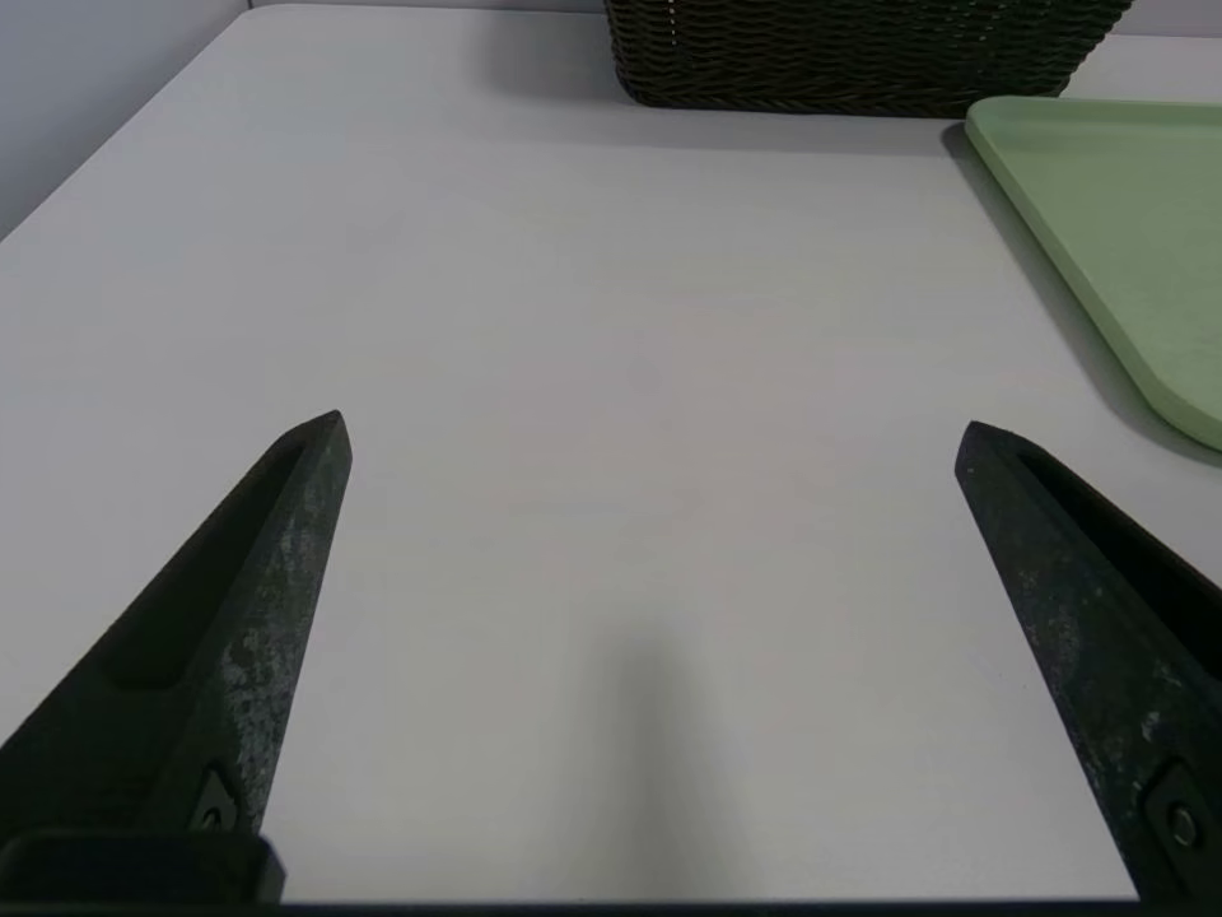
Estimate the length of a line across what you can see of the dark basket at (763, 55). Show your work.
Actual size ≈ 23.4 cm
Edges: (615, 58), (1082, 58)
Size in the image = 1082 − 615 = 467 px
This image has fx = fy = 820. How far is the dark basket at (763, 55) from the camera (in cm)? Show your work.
Distance from the camera = focal length × actual size ÷ size in the image = 820 × 23.4 ÷ 467 = 41.1 cm
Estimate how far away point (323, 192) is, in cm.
36.4
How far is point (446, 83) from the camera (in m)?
0.461
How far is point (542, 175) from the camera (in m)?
0.381
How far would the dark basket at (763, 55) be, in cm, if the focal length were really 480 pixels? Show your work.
Distance from the camera = focal length × actual size ÷ size in the image = 480 × 23.4 ÷ 467 = 24.1 cm
